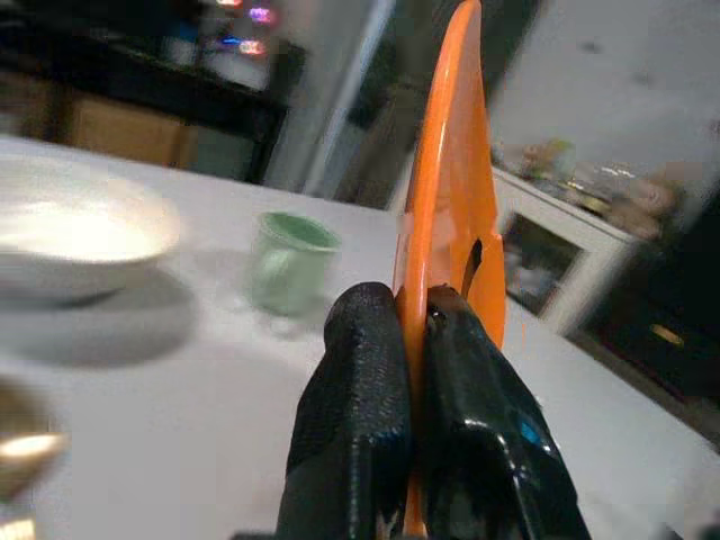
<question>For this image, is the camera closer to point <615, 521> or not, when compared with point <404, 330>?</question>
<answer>nope</answer>
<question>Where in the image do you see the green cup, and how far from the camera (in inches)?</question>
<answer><288, 262>, 17.3 inches</answer>
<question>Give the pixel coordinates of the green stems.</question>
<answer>not in this picture</answer>
